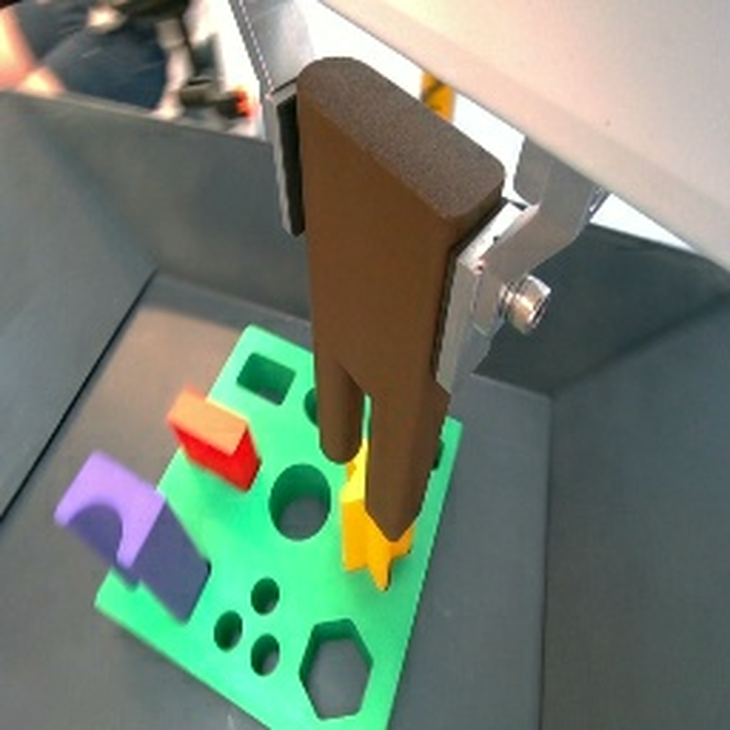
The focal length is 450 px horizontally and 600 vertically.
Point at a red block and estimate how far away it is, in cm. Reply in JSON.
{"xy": [215, 437], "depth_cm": 34.6}
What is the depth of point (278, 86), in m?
0.134
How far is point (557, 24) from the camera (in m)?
0.063
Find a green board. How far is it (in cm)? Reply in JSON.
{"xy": [278, 625], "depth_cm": 33.2}
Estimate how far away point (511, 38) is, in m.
0.069
